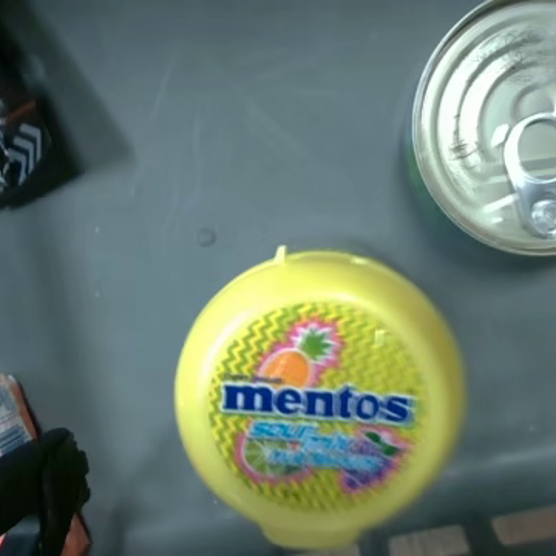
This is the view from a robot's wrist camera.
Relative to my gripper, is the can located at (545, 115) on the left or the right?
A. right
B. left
A.
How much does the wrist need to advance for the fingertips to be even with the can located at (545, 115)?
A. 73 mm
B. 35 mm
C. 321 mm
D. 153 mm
A.
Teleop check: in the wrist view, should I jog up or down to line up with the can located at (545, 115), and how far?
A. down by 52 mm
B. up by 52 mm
B.
